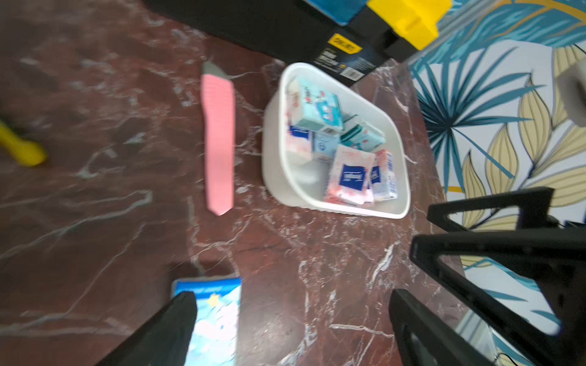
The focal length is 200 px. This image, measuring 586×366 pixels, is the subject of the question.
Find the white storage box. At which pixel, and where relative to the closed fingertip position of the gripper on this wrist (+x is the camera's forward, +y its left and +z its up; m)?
[273, 127], offset (0.121, 0.020, 0.105)

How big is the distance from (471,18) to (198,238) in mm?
862

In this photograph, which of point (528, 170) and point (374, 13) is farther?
point (528, 170)

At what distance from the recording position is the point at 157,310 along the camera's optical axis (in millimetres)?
166

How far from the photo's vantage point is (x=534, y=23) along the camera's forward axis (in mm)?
496

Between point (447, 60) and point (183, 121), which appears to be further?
point (447, 60)

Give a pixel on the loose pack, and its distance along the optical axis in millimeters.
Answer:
(215, 320), 164 millimeters

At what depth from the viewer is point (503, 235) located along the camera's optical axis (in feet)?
0.308

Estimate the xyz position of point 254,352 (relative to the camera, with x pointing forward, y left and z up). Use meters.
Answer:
(0.202, 0.038, -0.157)

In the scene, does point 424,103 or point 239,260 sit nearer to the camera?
point 239,260

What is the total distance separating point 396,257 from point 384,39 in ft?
1.111

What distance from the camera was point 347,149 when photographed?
272 millimetres

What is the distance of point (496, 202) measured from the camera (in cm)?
16.6

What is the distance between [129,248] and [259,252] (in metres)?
0.116

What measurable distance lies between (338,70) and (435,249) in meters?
0.312

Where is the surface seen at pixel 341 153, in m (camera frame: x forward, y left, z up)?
(0.272, -0.065, 0.035)

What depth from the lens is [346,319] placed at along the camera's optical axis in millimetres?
279

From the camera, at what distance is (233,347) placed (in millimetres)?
169

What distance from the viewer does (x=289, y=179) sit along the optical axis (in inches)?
7.57
